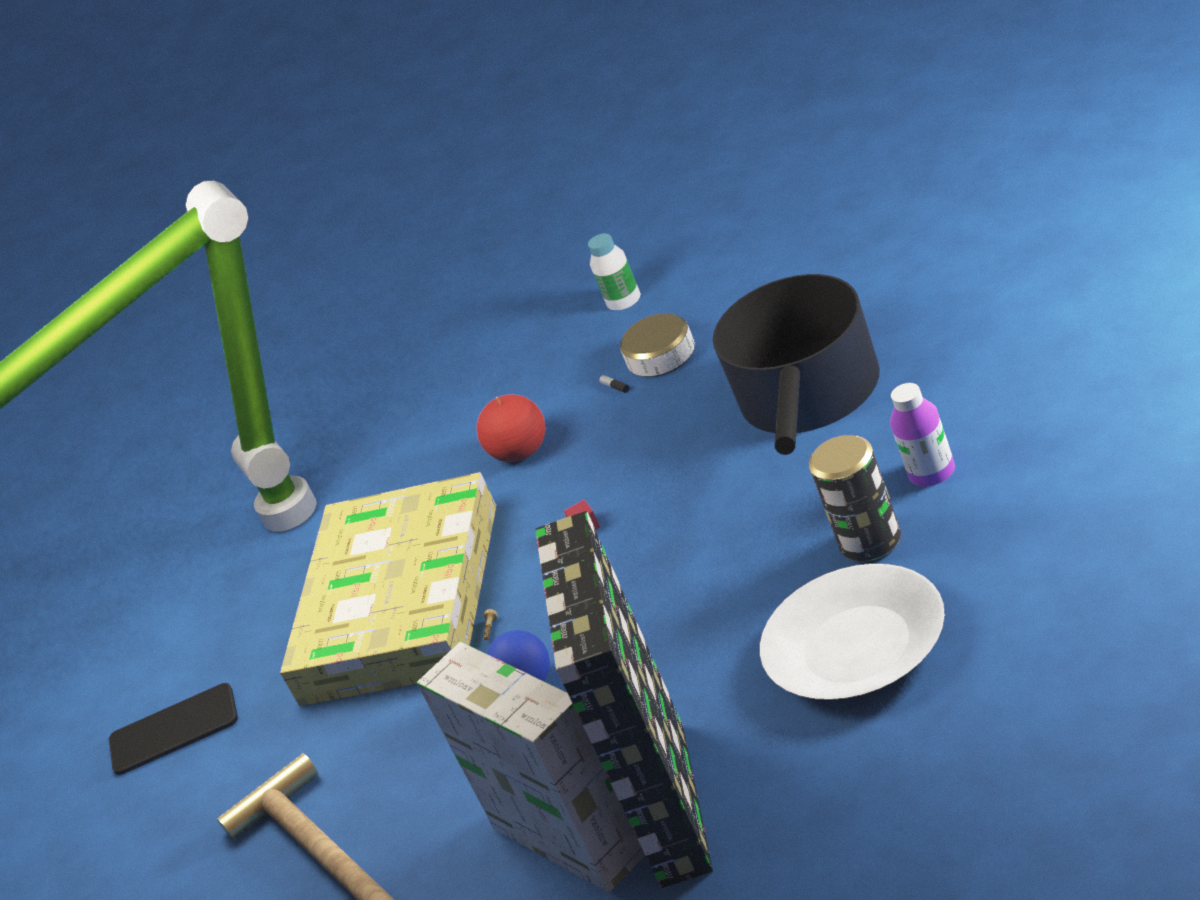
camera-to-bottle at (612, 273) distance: 3.04 m
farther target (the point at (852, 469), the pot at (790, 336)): The pot at (790, 336)
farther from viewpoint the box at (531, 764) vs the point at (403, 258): The point at (403, 258)
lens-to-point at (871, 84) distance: 3.29 m
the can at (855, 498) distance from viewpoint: 2.50 m
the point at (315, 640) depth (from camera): 2.67 m
